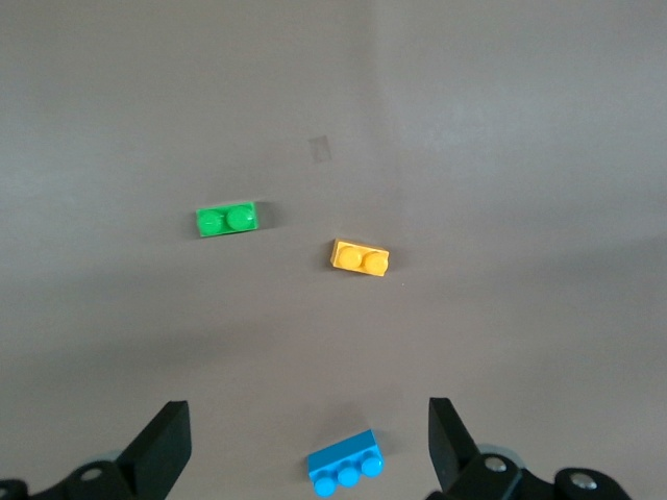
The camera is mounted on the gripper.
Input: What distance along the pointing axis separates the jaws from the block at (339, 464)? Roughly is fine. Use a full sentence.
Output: The remaining forward travel before the fingers are even with the block at (339, 464) is 0.32 metres.
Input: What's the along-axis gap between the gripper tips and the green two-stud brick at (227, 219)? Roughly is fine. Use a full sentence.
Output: Depth-wise, along the approach, the green two-stud brick at (227, 219) lies in front of the fingers by 0.28 metres.
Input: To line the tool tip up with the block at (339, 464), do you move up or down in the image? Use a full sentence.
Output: In this camera frame, the fingers aim at the block at (339, 464) once they move down.
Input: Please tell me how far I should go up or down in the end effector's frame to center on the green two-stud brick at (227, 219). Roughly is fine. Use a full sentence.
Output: Aligning the fingers with the green two-stud brick at (227, 219), as seen in the wrist camera, takes a vertical move of 0.08 metres up.
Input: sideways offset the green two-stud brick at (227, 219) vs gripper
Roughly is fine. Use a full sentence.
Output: The sideways correction needed to align the end effector with the green two-stud brick at (227, 219) is 0.11 metres left.
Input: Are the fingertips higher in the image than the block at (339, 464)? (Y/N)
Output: Y.
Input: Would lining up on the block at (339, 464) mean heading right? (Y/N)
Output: Y
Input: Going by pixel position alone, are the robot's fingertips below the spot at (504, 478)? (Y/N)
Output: N.
